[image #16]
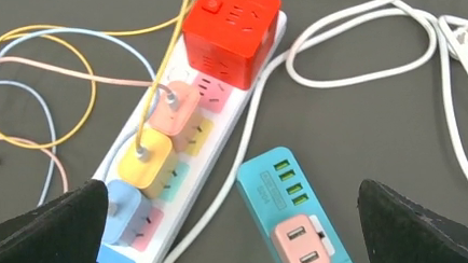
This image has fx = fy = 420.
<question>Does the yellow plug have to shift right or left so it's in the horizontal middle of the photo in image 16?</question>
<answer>right</answer>
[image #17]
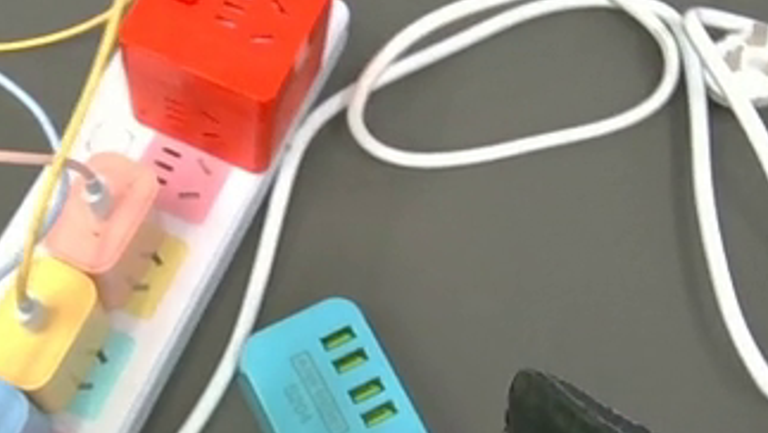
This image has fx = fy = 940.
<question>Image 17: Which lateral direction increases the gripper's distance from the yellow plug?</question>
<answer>right</answer>
